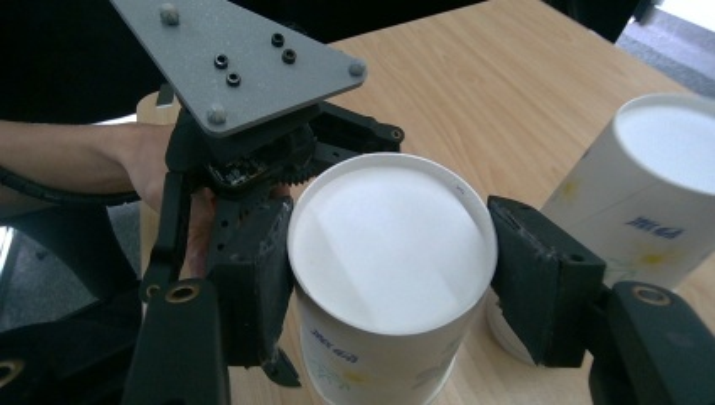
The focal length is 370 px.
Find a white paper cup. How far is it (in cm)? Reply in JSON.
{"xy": [393, 240], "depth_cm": 8.8}
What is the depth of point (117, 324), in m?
0.375
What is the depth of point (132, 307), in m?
0.397
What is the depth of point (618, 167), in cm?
13.4
